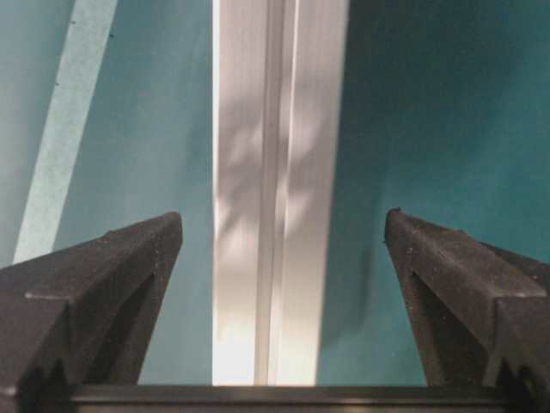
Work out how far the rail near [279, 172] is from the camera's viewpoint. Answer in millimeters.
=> 135 millimetres
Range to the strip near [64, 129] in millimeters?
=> 182 millimetres
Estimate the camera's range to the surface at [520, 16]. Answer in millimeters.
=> 184 millimetres
